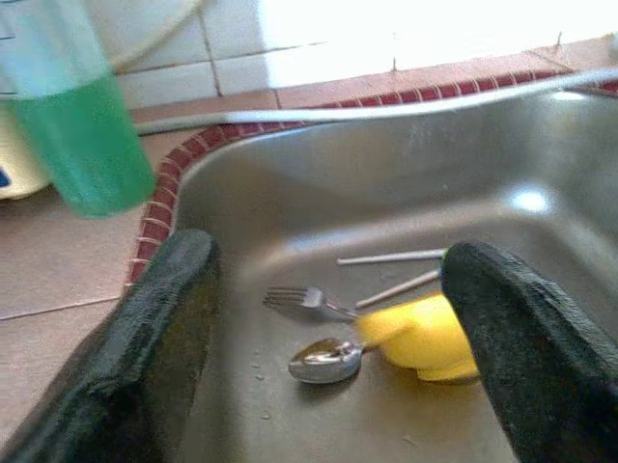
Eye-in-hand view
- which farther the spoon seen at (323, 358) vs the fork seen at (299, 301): fork
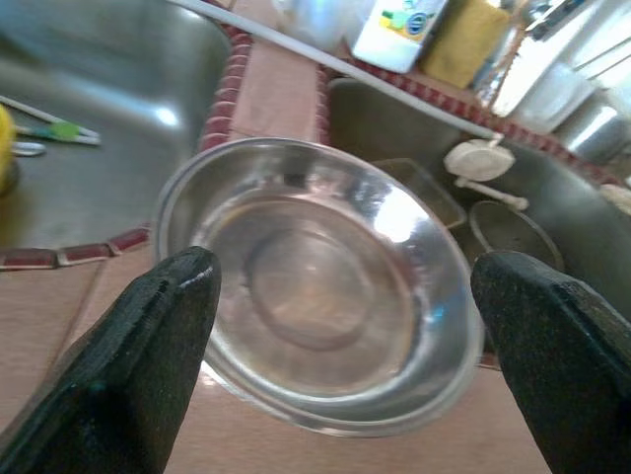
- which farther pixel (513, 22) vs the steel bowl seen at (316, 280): pixel (513, 22)
